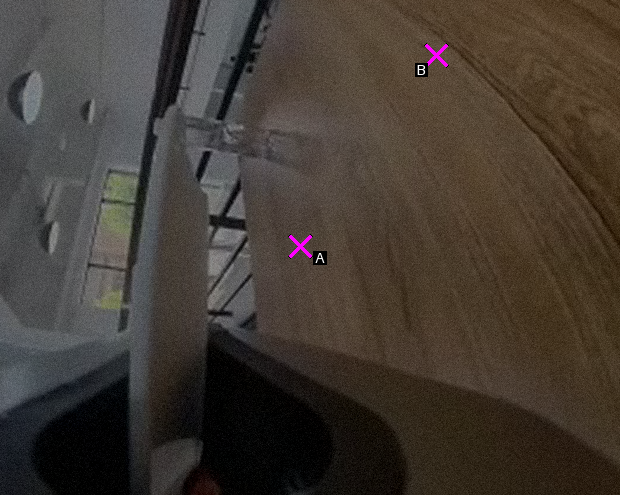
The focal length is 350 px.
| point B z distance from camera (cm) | 29 |
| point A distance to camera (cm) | 50 |
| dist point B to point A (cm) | 30 |
